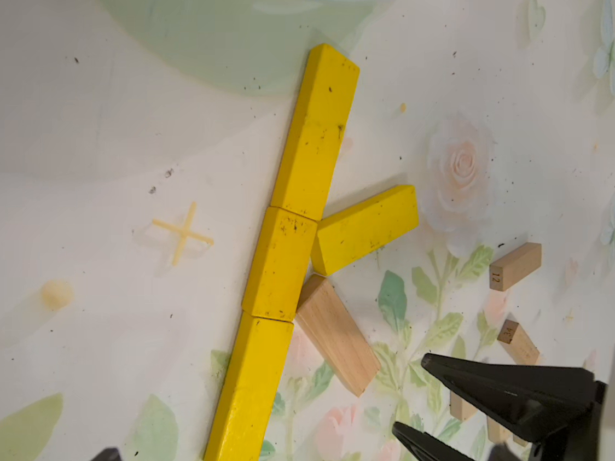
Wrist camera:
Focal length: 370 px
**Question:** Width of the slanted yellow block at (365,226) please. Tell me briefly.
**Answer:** The physical width of the slanted yellow block at (365,226) comes out to 3.3cm.

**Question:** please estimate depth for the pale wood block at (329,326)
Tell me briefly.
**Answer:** In camera coordinates, the pale wood block at (329,326) has a depth of 24.2cm.

